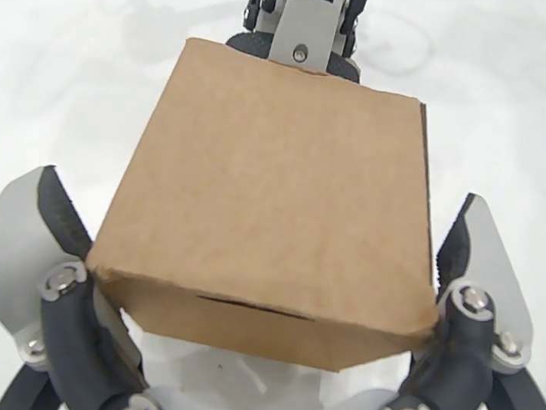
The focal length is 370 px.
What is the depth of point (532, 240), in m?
0.200
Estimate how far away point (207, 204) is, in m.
0.087
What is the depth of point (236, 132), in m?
0.099
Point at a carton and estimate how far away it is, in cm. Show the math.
Location: (281, 198)
Edge pixels: (126, 172), (431, 257)
Apparent size = √((431 − 126)² + (257 − 172)²) = 317 px
Actual size ≈ 7.7 cm
Depth = focal length × actual size ÷ apparent size = 370 × 7.7 ÷ 317 = 9.0 cm
